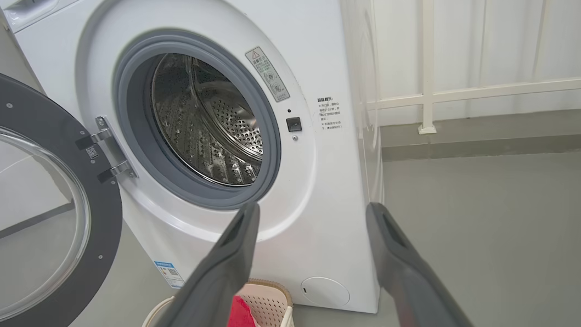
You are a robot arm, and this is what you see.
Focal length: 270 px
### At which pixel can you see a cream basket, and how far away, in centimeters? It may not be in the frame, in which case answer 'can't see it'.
(275, 309), 54.8 centimetres

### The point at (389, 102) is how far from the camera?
109.6 centimetres.

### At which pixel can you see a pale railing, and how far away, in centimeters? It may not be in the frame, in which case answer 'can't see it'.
(502, 87), 96.7 centimetres

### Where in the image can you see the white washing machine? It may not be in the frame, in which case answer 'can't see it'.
(332, 204)

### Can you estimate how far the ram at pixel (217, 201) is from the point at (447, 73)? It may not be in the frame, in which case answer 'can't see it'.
can't see it

